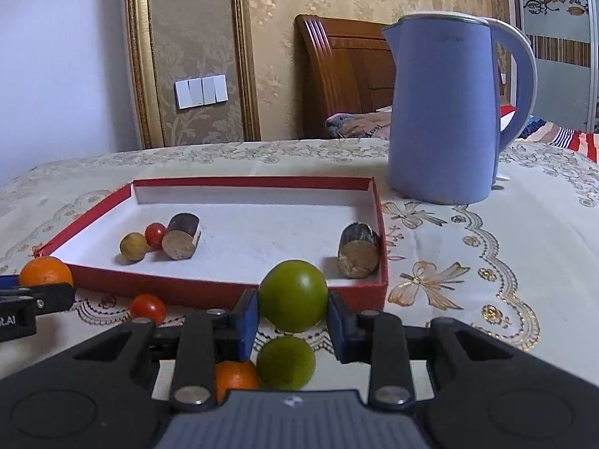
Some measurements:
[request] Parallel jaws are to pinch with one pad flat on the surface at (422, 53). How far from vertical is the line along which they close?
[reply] 88°
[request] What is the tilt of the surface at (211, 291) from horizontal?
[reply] 84°
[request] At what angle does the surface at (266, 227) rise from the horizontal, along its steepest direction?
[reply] 1°
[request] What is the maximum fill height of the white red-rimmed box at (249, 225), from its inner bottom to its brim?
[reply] 3 cm
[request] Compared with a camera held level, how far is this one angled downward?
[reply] 28°
